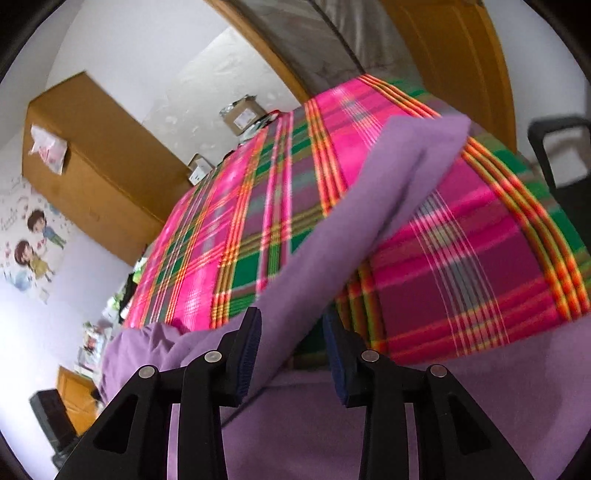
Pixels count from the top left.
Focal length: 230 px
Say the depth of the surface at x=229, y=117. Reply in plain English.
In this image, the depth of the surface at x=229, y=117 is roughly 1126 mm.

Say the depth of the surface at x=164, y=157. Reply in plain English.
In this image, the depth of the surface at x=164, y=157 is roughly 1345 mm.

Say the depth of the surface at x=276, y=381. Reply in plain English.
In this image, the depth of the surface at x=276, y=381 is roughly 141 mm.

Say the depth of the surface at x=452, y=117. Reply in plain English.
In this image, the depth of the surface at x=452, y=117 is roughly 166 mm.

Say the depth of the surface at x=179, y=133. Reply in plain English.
In this image, the depth of the surface at x=179, y=133 is roughly 1299 mm.

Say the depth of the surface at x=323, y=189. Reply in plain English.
In this image, the depth of the surface at x=323, y=189 is roughly 242 mm.

